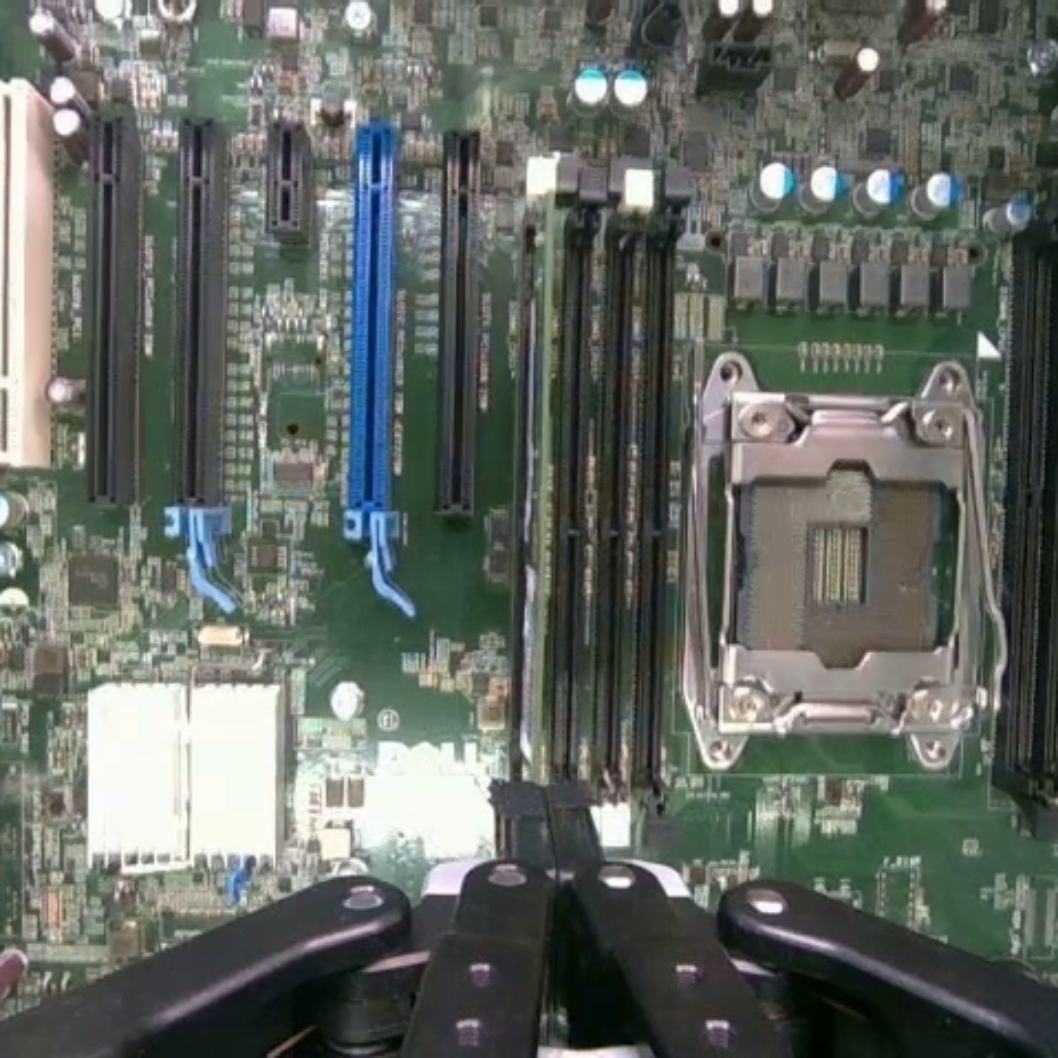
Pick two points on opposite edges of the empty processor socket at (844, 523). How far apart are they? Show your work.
Actual span ≈ 8.4 cm
Edges: (844, 395), (844, 735)
Span in pixels = 735 − 395 = 340 px
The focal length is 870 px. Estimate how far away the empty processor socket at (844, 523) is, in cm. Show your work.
Distance = focal length × actual span ÷ span in pixels = 870 × 8.4 ÷ 340 = 21.5 cm
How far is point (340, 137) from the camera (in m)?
0.21
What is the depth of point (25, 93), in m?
0.19
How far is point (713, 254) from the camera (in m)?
0.21
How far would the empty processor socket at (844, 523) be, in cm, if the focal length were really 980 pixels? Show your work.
Distance = focal length × actual span ÷ span in pixels = 980 × 8.4 ÷ 340 = 24.2 cm
